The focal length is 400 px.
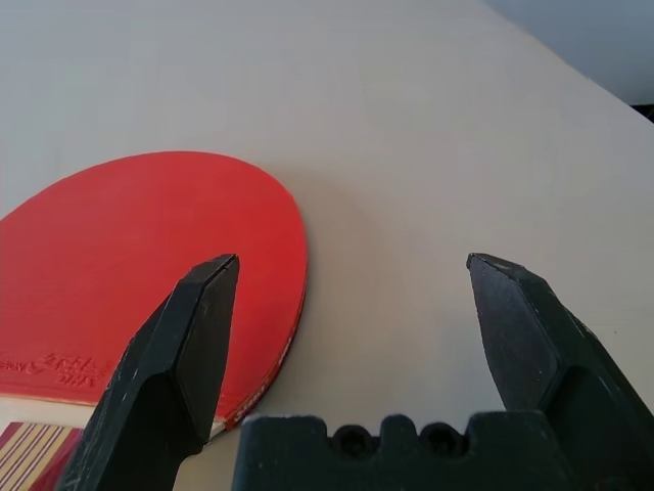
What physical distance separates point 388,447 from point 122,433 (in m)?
0.042

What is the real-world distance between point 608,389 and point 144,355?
8.4 centimetres

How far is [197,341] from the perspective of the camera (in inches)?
3.42

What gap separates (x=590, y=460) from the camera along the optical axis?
7.1cm

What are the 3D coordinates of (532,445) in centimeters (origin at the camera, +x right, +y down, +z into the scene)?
(3.0, 2.9, 5.7)

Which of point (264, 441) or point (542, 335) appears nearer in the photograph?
point (264, 441)

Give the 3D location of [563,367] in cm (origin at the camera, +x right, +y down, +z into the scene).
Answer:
(4.5, 2.3, 7.4)

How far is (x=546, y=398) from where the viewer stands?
0.261 ft

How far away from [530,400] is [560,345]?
0.051 ft

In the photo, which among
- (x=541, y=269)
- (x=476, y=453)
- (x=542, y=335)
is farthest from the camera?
(x=541, y=269)

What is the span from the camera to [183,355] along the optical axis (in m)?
0.079

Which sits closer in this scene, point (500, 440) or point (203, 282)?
point (500, 440)

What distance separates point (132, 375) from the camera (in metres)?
0.073

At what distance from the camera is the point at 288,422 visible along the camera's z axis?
2.46 inches

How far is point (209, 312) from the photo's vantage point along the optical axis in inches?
3.80

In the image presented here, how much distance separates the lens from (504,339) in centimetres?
10.0

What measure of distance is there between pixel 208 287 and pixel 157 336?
19 millimetres

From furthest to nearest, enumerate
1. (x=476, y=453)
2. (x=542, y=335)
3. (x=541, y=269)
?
(x=541, y=269) > (x=542, y=335) > (x=476, y=453)

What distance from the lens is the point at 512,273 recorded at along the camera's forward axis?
0.102 metres

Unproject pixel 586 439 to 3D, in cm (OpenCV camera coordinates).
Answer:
(4.8, 3.6, 7.3)

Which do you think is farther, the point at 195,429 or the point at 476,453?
the point at 195,429

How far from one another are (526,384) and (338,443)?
0.165 feet
